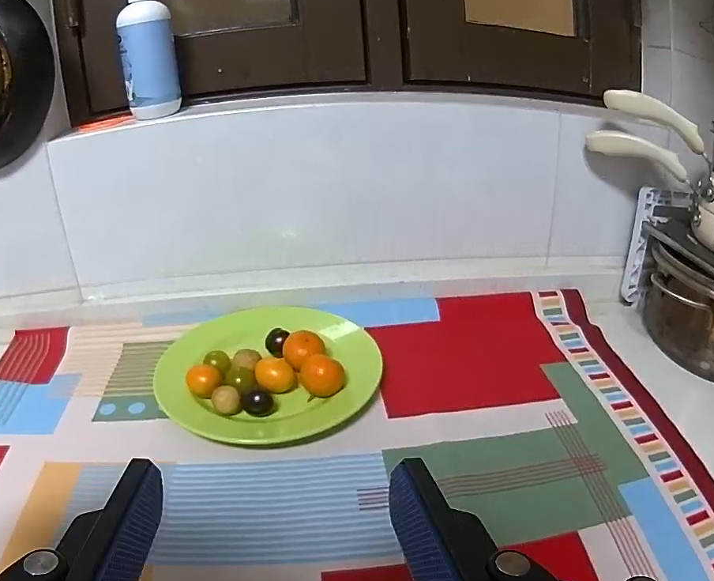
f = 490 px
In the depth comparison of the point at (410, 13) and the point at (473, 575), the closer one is the point at (473, 575).
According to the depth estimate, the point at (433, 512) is ninety-two millimetres from the camera.
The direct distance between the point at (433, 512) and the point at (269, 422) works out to three hundred twenty-one millimetres.
